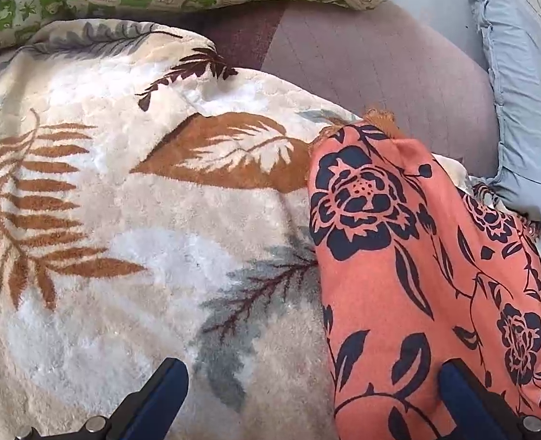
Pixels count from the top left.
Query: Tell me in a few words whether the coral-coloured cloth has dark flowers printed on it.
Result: Yes, dark flowers and leaves.
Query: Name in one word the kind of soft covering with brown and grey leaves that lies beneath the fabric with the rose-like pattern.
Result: Blanket
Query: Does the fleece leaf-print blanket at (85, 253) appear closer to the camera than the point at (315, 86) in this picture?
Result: Yes.
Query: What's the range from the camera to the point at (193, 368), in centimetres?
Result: 12.0 cm.
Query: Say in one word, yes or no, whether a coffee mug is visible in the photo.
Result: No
